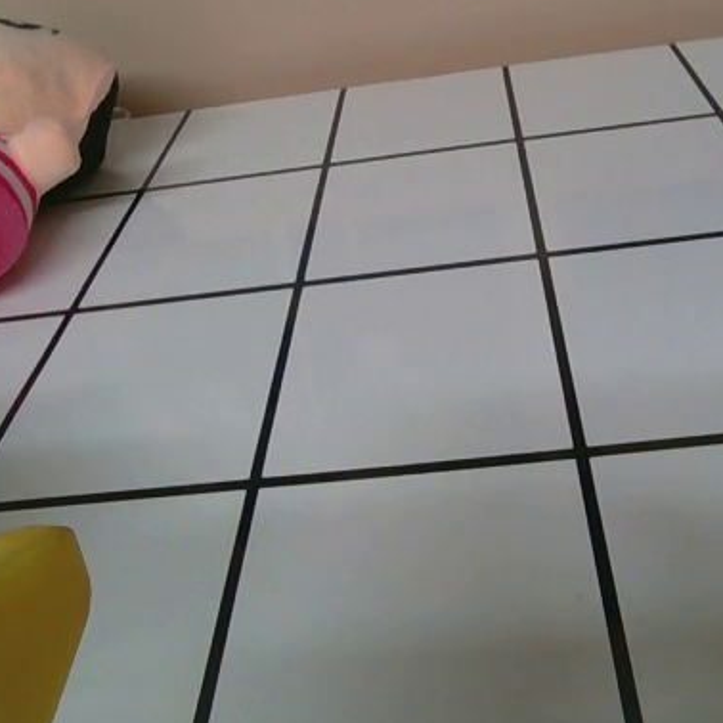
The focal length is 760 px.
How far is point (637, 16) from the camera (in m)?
0.459
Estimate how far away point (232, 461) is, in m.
0.240
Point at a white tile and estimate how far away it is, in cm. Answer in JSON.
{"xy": [416, 605], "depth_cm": 19.3}
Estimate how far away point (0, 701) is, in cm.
7.8
